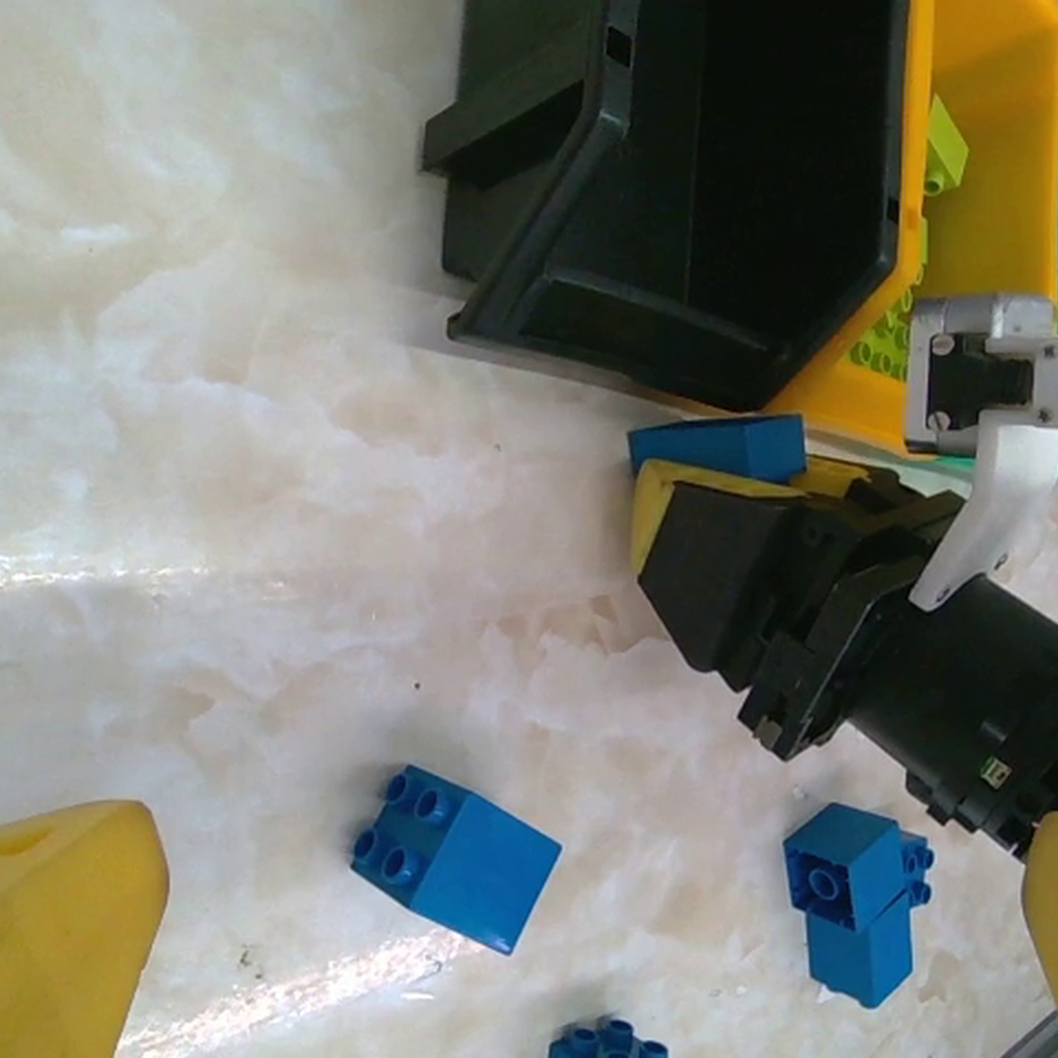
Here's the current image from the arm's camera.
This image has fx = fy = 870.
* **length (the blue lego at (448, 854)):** 48 mm
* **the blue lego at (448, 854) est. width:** 31 mm
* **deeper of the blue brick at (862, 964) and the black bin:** the blue brick
